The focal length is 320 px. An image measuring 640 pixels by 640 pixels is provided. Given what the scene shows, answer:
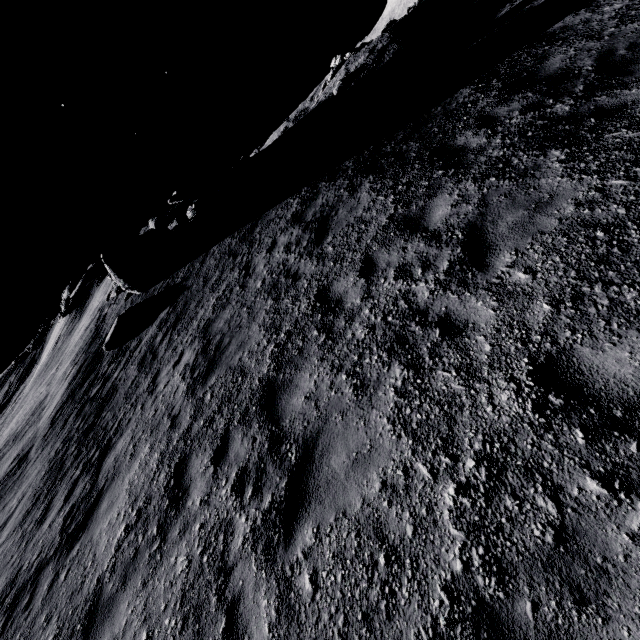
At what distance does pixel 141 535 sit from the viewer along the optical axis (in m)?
5.27

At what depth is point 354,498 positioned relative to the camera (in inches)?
136

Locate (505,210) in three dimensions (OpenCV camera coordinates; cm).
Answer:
(272, -161, 470)

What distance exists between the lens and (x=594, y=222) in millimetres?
3713

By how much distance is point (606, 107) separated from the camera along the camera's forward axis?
188 inches

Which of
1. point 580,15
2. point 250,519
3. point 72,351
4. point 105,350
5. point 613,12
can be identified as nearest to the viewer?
point 250,519

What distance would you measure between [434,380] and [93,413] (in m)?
11.5

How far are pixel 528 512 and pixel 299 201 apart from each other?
9469 mm

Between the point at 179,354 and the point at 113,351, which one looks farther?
the point at 113,351

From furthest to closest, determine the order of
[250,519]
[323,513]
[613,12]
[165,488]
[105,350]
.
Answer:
[105,350]
[613,12]
[165,488]
[250,519]
[323,513]

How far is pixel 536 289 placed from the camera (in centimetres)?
363

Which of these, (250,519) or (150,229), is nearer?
(250,519)

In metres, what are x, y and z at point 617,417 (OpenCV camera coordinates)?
(2.35, 0.77, 2.53)

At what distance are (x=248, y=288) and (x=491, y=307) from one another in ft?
20.8

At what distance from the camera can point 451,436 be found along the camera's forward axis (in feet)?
10.6

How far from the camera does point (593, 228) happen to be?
12.0 ft

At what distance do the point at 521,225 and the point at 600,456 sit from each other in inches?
120

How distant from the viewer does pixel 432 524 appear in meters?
2.86

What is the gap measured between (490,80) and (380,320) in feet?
23.8

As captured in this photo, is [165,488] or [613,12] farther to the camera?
[613,12]

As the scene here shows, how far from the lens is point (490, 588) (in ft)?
7.79

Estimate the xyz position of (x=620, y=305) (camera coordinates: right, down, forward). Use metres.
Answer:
(2.83, -0.14, 3.01)

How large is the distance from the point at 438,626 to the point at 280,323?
16.8 ft
